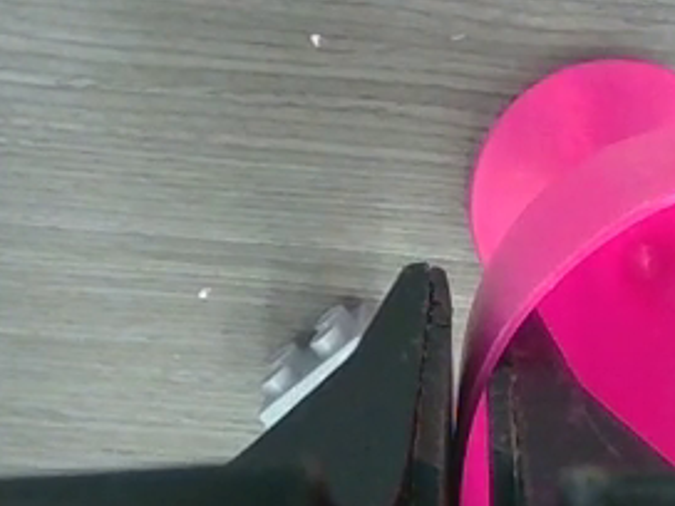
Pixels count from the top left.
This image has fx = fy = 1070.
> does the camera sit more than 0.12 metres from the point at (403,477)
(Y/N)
N
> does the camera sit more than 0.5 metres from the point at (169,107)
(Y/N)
N
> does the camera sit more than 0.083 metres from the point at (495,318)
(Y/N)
Y
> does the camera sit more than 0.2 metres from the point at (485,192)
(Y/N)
Y
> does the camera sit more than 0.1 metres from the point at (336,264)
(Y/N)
Y
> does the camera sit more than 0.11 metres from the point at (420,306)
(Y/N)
Y
